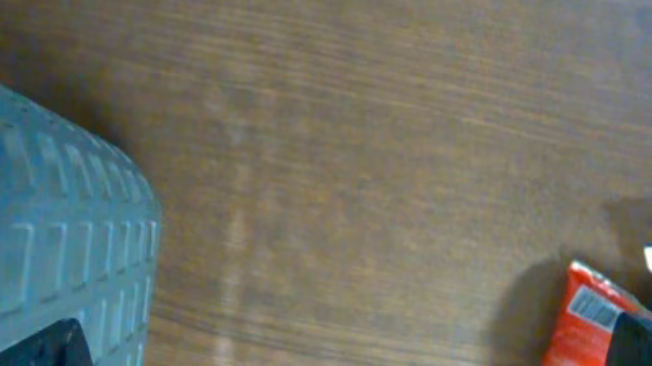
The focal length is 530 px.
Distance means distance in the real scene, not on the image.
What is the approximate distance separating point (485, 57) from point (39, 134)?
0.270 m

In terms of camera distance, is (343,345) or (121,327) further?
(343,345)

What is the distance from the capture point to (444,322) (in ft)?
1.121

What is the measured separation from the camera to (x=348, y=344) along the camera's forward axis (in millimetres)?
346

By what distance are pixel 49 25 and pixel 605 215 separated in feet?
1.312

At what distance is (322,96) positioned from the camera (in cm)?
35.5

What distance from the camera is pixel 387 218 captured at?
34.8 cm

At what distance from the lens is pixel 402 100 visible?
35.1 centimetres

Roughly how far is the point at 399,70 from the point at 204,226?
167mm

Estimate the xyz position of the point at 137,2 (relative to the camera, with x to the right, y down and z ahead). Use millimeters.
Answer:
(-131, -126, 368)

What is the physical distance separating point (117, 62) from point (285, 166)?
0.450 feet

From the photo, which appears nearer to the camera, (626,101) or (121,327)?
(121,327)

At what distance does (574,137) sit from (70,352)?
1.084 ft

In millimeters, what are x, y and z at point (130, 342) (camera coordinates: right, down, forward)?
(-112, 91, 312)

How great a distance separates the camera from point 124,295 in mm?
286

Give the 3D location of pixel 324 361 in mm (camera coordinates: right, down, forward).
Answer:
(-1, 115, 346)

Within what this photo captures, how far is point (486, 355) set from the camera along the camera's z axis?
1.111 ft

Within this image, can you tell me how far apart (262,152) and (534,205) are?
0.183 m

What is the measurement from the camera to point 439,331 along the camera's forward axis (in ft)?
1.121

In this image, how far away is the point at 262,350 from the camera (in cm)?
35.0
